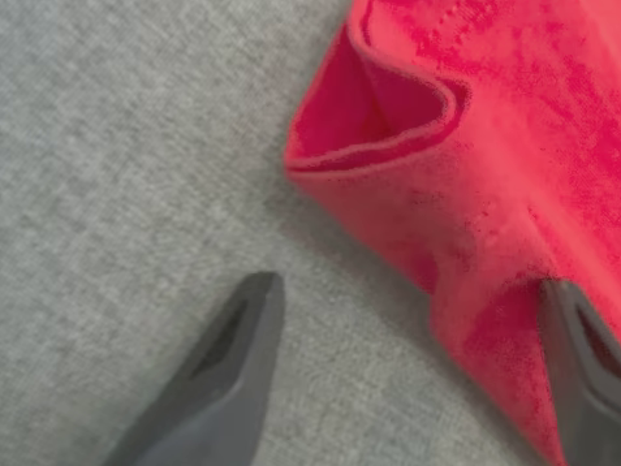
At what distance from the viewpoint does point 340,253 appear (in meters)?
0.109

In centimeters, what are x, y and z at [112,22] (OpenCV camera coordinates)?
(-2.9, -3.2, 10.1)

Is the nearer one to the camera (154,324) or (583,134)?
(154,324)

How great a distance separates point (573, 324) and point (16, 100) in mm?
85

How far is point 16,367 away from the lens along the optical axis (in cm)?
8.8

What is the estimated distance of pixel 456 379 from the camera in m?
0.114

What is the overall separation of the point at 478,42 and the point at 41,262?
3.42 inches

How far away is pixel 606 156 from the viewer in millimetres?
132

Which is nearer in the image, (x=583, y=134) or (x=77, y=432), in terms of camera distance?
(x=77, y=432)

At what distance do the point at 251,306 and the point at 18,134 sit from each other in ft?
0.130

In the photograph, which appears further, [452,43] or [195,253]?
[452,43]

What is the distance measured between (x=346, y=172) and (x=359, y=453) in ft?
0.152

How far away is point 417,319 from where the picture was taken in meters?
0.113

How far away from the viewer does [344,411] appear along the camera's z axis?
0.104 m

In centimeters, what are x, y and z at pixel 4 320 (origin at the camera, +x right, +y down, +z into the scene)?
(-4.0, 1.2, 8.8)

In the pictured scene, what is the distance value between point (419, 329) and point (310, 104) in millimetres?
44

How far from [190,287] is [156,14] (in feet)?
0.141

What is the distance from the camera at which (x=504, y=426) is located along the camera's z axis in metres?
0.116

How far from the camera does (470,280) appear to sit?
0.105m

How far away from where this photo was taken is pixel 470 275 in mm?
105

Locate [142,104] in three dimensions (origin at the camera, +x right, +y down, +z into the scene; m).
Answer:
(-0.025, -0.019, 0.100)
